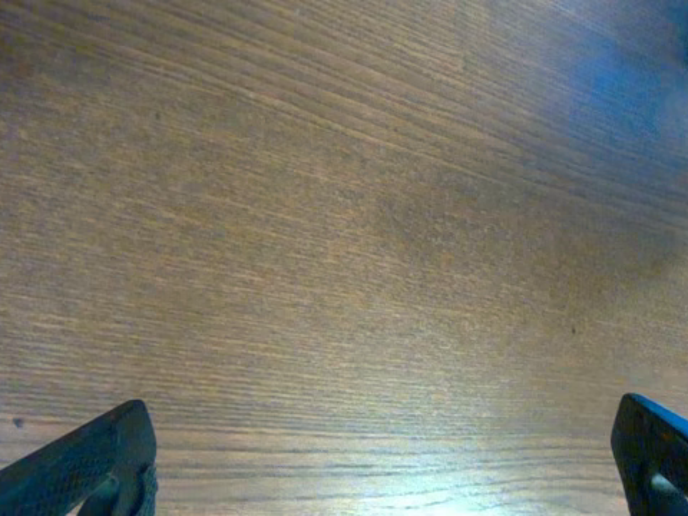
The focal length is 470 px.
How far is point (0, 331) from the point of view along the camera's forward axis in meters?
0.186

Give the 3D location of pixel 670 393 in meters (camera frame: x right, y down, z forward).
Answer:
(0.202, 0.084, 0.269)

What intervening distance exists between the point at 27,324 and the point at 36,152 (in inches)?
2.62

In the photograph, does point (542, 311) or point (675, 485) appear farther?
point (542, 311)

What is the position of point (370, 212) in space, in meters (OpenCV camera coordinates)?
(0.013, -0.022, 0.224)

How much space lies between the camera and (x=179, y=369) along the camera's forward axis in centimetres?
20.1

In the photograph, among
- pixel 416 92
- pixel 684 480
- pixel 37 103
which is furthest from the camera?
pixel 416 92

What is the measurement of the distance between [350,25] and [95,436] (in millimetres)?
207

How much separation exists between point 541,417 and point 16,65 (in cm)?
28.9

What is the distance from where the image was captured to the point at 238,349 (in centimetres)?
20.7

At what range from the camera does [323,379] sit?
216 millimetres

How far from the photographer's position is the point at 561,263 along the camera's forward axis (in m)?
0.251

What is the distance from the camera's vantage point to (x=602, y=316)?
0.257m

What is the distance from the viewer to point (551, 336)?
0.248m

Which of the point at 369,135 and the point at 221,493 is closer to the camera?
the point at 221,493

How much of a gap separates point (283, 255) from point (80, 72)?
109 millimetres

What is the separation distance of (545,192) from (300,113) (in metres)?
0.139

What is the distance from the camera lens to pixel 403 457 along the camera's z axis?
0.224 metres

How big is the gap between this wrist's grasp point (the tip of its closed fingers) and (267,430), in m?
0.128

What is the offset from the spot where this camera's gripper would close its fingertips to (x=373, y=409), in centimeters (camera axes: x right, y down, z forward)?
(0.6, 3.8, 12.6)

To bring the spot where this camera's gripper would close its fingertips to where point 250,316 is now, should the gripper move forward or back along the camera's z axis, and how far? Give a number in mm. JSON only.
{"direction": "forward", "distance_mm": 114}

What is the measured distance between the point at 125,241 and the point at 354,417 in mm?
126

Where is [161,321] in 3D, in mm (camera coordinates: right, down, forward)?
(-75, 26, 200)

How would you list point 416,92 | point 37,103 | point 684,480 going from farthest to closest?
point 416,92 → point 37,103 → point 684,480

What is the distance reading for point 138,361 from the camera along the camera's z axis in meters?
0.197

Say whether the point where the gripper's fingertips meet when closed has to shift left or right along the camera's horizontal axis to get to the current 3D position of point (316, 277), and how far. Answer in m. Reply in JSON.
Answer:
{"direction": "left", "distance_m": 0.020}

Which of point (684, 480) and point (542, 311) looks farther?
point (542, 311)
